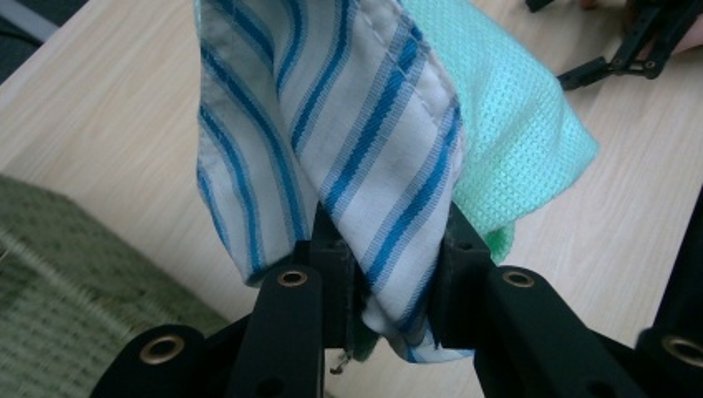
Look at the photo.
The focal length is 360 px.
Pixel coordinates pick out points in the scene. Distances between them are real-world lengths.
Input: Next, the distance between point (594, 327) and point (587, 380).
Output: Roughly 29.1 centimeters.
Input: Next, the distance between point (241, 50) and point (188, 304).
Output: Roughly 21.7 centimeters.
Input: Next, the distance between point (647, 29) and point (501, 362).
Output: Roughly 34.5 centimeters.
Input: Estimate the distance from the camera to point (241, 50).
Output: Roughly 9.2 centimeters.
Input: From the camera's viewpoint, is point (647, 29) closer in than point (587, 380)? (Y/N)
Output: N.
